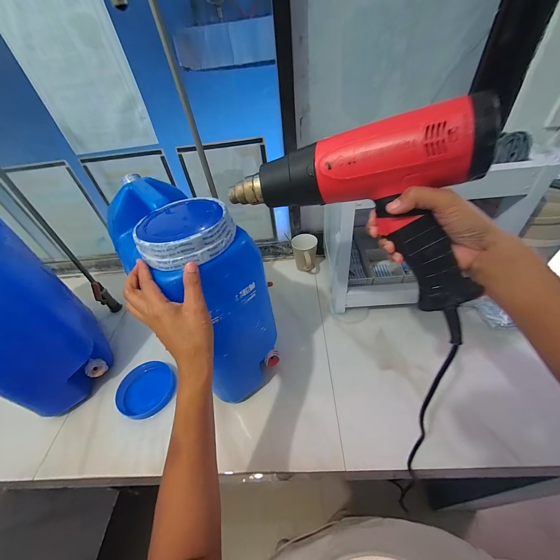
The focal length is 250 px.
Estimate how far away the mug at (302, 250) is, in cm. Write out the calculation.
Opposite edges: (304, 233), (304, 272)
Actual size ≈ 12.1 cm
Size in pixels = 272 - 233 = 39 px
Distance from the camera = focal length · actual size / size in pixels = 250 · 12.1 / 39 = 77.6 cm
